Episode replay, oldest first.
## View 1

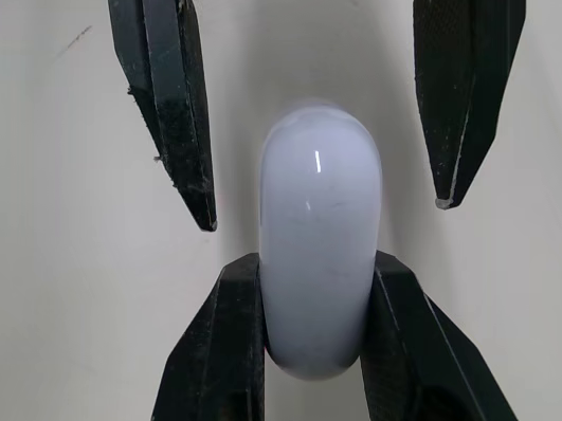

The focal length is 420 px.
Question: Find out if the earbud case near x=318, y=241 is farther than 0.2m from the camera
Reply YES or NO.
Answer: NO

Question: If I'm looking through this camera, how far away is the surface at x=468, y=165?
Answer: approximately 0.088m

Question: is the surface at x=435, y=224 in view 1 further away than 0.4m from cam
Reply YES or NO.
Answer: NO

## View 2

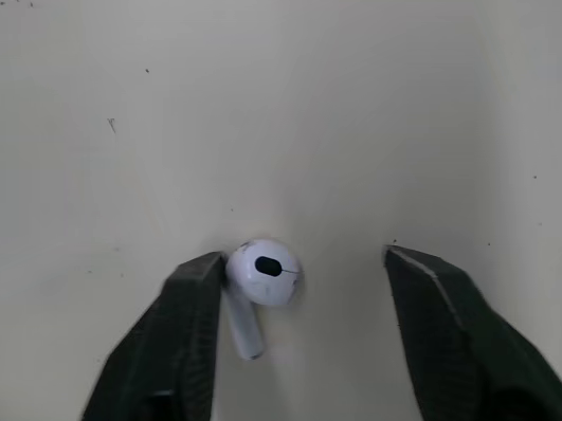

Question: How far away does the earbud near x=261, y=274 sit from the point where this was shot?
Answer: approximately 0.096m

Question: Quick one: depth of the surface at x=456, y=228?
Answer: approximately 0.105m

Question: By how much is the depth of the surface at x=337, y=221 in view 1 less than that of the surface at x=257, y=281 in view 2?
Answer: 0.028m

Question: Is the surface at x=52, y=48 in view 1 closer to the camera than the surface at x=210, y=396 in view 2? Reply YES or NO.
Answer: NO

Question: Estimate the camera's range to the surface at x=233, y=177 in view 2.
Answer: approximately 0.100m

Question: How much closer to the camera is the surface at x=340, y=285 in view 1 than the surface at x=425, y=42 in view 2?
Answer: 0.029m

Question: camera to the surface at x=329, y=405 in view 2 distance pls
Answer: approximately 0.103m

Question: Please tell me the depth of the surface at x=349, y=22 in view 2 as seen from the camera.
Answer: approximately 0.097m

